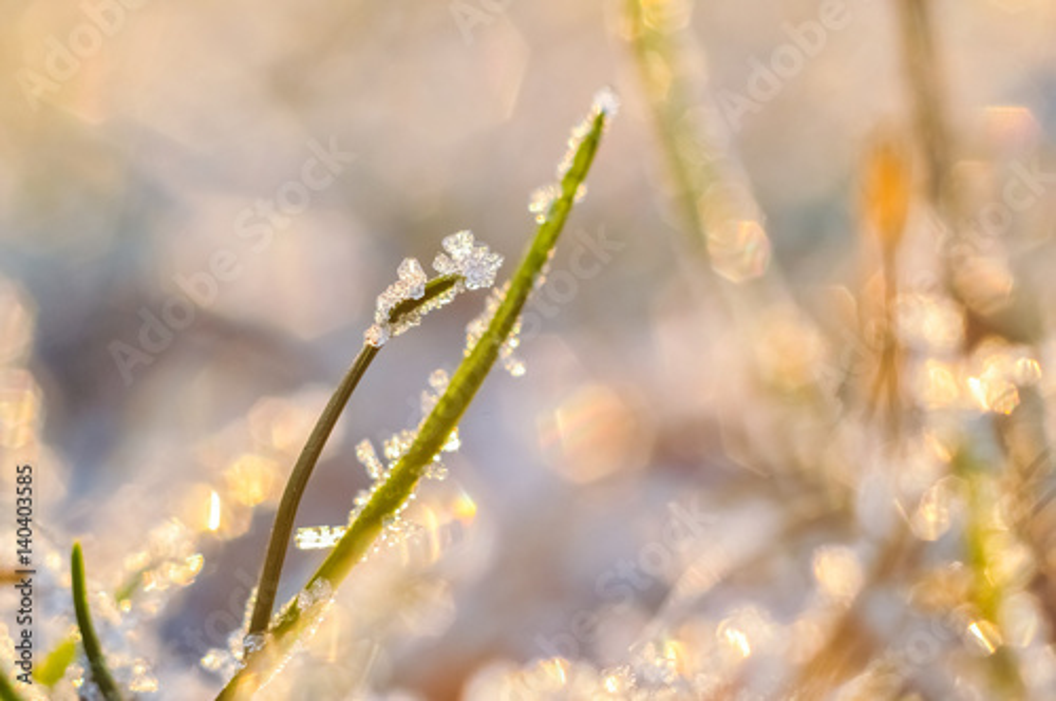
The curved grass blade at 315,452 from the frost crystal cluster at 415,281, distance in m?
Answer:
Somewhere around 0.009 m.
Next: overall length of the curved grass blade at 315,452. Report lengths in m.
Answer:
around 0.018 m
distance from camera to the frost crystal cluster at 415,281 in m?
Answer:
That's 0.065 m.
